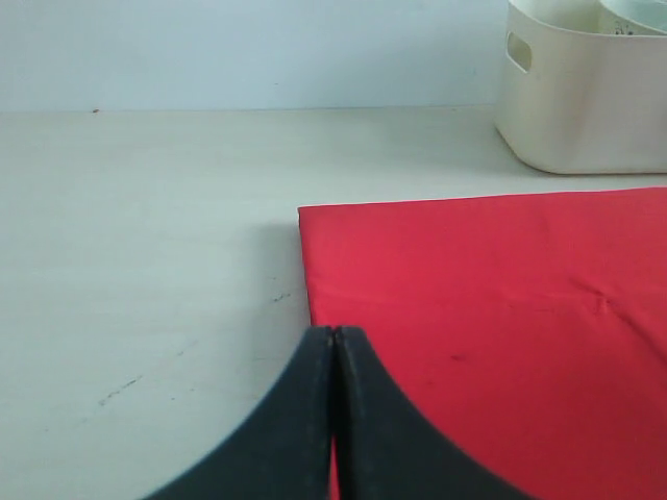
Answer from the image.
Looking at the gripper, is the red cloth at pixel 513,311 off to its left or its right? Right
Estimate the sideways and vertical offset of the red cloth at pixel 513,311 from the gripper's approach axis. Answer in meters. 0.119 meters right, 0.102 meters down
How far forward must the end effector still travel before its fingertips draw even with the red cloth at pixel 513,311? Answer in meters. 0.201 meters
